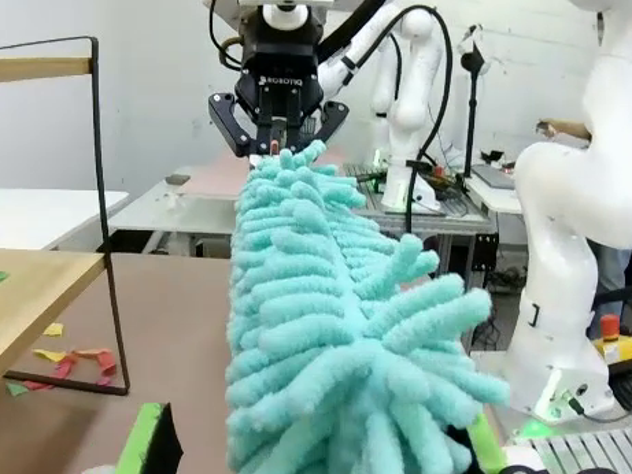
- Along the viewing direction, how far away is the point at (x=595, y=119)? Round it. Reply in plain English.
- As far as I can tell, the point at (x=595, y=119) is 23 in from the camera.
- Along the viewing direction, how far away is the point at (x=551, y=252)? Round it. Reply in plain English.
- As far as I can tell, the point at (x=551, y=252) is 26 in from the camera.
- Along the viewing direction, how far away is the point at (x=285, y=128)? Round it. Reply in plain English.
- As far as I can tell, the point at (x=285, y=128) is 17 in from the camera.
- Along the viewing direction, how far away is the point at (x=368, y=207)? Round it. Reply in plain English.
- As far as I can tell, the point at (x=368, y=207) is 72 in from the camera.
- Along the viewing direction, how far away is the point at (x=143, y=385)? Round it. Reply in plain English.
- As far as I can tell, the point at (x=143, y=385) is 20 in from the camera.
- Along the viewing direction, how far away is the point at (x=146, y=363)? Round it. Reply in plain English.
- As far as I can tell, the point at (x=146, y=363) is 21 in from the camera.
